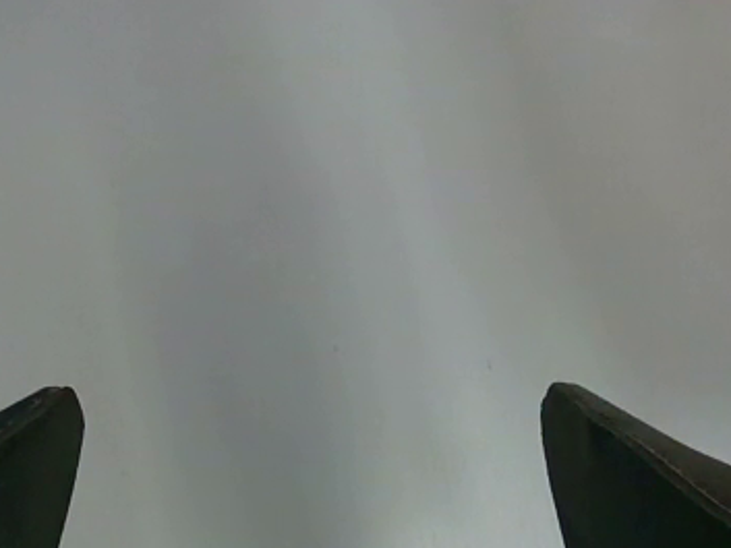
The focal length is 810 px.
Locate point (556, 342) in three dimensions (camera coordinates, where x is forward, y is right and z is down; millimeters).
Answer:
(459, 105, 38)

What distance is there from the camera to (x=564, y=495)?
13.9 cm

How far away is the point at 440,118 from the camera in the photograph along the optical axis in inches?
19.22

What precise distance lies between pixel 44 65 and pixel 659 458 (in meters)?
0.488

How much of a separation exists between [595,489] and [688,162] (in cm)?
39.8

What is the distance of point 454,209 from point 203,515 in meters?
0.225

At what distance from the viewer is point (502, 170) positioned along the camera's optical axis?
1.577ft

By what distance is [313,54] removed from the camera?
1.636ft

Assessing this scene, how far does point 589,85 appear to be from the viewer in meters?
0.491

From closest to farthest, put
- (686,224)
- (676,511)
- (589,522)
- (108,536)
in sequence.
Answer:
(676,511) → (589,522) → (108,536) → (686,224)

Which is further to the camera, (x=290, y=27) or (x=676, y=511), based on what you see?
(x=290, y=27)

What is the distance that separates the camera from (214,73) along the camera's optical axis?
49.7 centimetres

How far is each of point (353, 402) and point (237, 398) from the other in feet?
0.216

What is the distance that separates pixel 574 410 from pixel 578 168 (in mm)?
368

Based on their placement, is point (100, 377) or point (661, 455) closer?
point (661, 455)

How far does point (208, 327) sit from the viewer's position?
46.3 cm

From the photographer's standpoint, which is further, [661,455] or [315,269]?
[315,269]

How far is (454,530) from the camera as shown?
1.435 ft

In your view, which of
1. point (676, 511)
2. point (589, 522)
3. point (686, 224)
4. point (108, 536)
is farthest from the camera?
point (686, 224)

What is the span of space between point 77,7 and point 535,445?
388 mm

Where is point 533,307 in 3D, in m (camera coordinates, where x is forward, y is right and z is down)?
(0.463, 0.094, 0.019)

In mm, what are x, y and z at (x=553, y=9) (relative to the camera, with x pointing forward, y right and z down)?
(503, 113, -160)

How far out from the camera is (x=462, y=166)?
1.581ft
